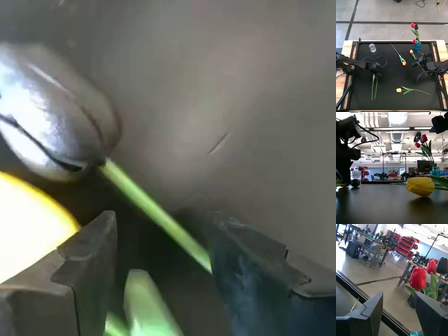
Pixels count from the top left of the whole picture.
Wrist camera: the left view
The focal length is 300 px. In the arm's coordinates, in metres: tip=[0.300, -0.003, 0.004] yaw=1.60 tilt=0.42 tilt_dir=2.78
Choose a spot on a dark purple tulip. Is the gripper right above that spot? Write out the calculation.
Dark purple tulip: pixel (49, 111)
Going straight down, the gripper lands at: (161, 222)
Offset right in the picture ≈ -0.039 m
Offset up in the picture ≈ 0.037 m
Picture right, in the arm's axes = (cos(yaw), sin(yaw)) = (cos(1.60), sin(1.60)) = (-0.029, 1.000)
Picture up, in the arm's axes = (-sin(yaw), cos(yaw)) = (-1.000, -0.029)
Move = offset right × picture right + offset up × picture up = -0.039 × (-0.029, 1.000) + 0.037 × (-1.000, -0.029) = (-0.036, -0.040) m
Goal = tip + move = (0.300, -0.003) + (-0.036, -0.040) = (0.264, -0.043) m
Length of the move = √((-0.036)² + (-0.040)²) = 0.054 m
Lined up (within 0.02 m)? 0.054 ≥ 0.02, so no
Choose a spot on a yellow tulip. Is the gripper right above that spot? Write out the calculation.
Yellow tulip: pixel (7, 229)
Going straight down, the gripper lands at: (161, 222)
Offset right in the picture ≈ -0.051 m
Offset up in the picture ≈ 0.000 m
Picture right, in the arm's axes = (cos(yaw), sin(yaw)) = (cos(1.60), sin(1.60)) = (-0.029, 1.000)
Picture up, in the arm's axes = (-sin(yaw), cos(yaw)) = (-1.000, -0.029)
Move = offset right × picture right + offset up × picture up = -0.051 × (-0.029, 1.000) + 0.000 × (-1.000, -0.029) = (0.001, -0.051) m
Goal = tip + move = (0.300, -0.003) + (0.001, -0.051) = (0.301, -0.054) m
Length of the move = √(0.001² + (-0.051)²) = 0.051 m
Lined up (within 0.02 m)? 0.051 ≥ 0.02, so no
